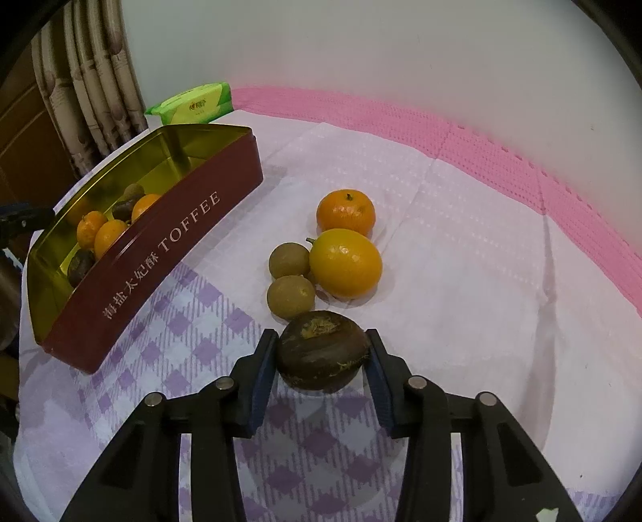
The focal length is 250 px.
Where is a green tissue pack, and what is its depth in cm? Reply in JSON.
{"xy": [197, 104], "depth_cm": 28.7}
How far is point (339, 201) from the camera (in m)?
0.147
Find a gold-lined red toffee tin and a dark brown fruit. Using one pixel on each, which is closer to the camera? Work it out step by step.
Gold-lined red toffee tin: at (161, 257), depth ≈ 14.4 cm
Dark brown fruit: at (321, 353), depth ≈ 9.2 cm
Compare the depths: 9.2 < 14.4
Closer: dark brown fruit
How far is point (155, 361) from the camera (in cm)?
11.5
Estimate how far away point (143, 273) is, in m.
0.134
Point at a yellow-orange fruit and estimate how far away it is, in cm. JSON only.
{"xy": [346, 263], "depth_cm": 12.0}
